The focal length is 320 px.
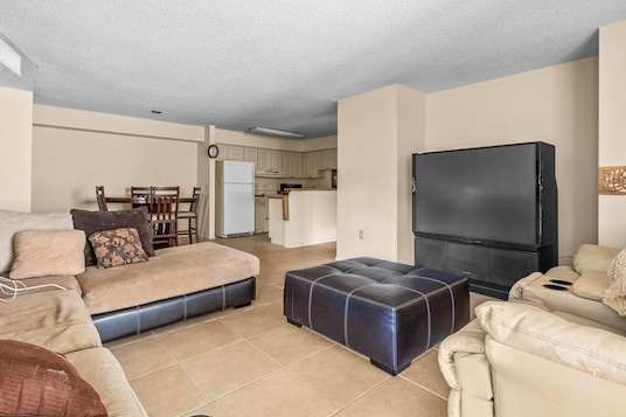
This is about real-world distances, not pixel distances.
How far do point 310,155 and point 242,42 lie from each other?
5.46 m

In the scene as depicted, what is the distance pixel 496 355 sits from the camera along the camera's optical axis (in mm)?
1062

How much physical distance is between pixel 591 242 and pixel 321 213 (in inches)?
149

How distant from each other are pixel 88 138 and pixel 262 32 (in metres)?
4.53

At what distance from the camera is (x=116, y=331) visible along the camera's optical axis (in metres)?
2.02

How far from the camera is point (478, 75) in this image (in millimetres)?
3576

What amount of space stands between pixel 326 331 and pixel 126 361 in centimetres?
123

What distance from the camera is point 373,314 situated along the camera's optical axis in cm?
182

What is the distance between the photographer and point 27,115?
2.96 m

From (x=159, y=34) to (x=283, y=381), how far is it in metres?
2.68

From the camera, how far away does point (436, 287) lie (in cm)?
206

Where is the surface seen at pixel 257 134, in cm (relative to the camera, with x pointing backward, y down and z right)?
(-702, -167, -127)

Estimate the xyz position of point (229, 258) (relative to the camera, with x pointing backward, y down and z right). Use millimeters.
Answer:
(-2604, 413, -701)

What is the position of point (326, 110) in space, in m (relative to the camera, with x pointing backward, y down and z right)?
(-4.95, -1.55, 0.20)

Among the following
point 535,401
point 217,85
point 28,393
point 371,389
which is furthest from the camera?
point 217,85

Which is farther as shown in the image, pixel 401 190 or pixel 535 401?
pixel 401 190

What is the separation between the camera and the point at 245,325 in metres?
2.41

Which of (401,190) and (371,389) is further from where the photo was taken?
(401,190)

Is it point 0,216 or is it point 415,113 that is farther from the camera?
point 415,113

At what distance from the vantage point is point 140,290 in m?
2.08

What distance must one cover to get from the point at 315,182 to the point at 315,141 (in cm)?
112

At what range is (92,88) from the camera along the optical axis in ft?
12.4

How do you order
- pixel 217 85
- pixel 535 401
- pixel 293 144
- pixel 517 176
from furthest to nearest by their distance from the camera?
pixel 293 144 → pixel 217 85 → pixel 517 176 → pixel 535 401
